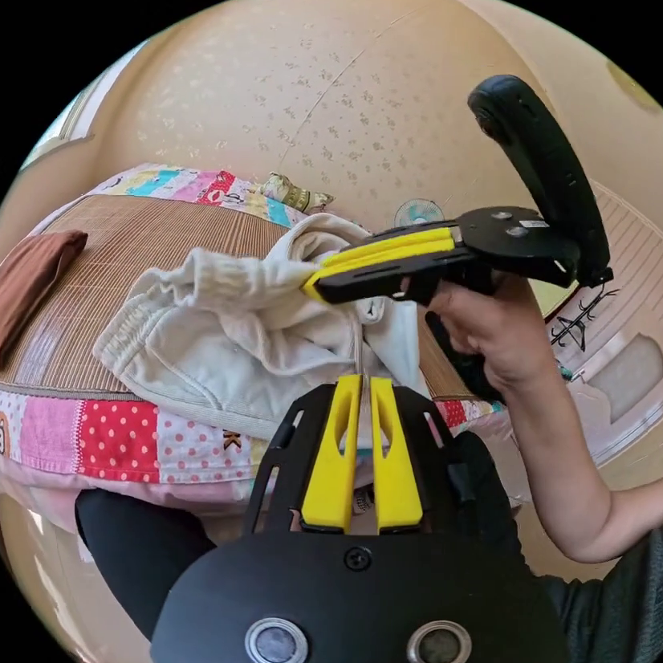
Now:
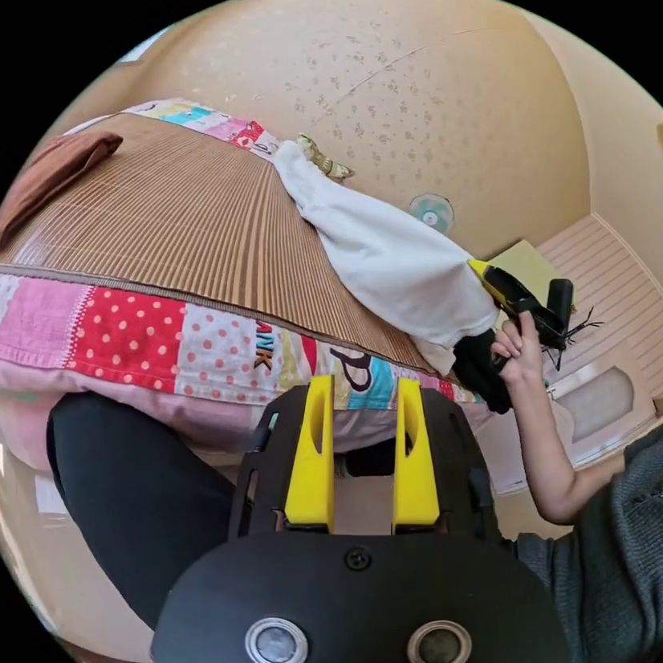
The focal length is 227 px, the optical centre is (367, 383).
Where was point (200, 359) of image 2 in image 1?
[176, 452]
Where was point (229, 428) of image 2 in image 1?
[215, 502]
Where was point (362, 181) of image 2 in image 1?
[344, 203]
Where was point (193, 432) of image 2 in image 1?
[187, 506]
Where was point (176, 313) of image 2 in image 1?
[151, 414]
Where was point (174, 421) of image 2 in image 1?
[167, 502]
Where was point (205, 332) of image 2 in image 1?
[176, 427]
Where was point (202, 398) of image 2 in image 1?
[184, 483]
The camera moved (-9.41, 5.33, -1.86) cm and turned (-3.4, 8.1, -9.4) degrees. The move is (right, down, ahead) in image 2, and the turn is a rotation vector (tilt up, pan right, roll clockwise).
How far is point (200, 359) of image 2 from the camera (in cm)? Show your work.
Same point in image 1: (176, 452)
Lens distortion: too large to triangulate
Estimated depth ≈ 19.3 cm
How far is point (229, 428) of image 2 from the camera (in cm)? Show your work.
Same point in image 1: (215, 502)
Lens distortion: too large to triangulate
Estimated depth ≈ 22.8 cm
